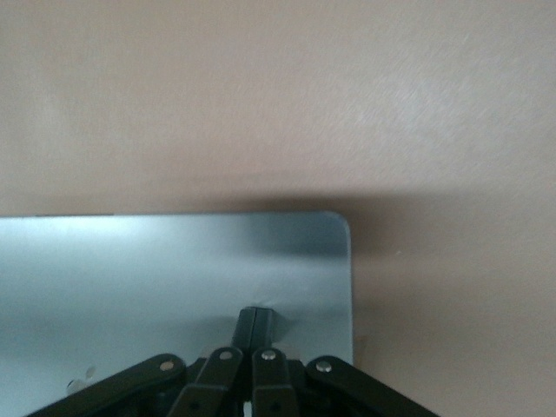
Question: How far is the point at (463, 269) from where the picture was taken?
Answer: Maybe 5.8 in.

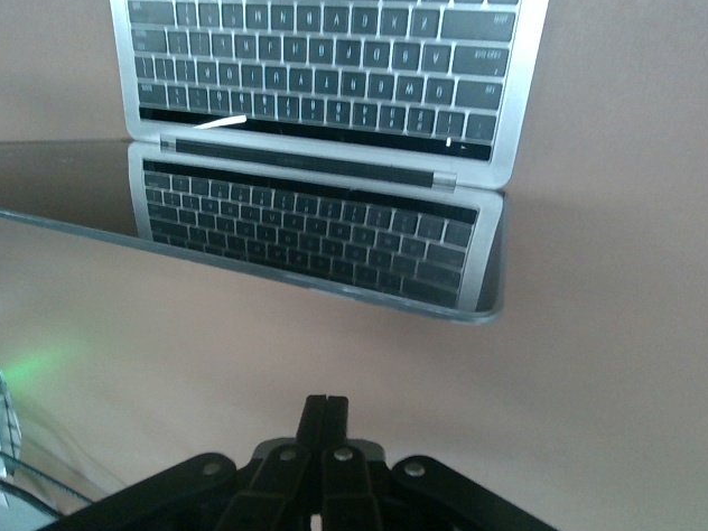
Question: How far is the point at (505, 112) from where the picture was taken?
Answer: Maybe 10.0 in.

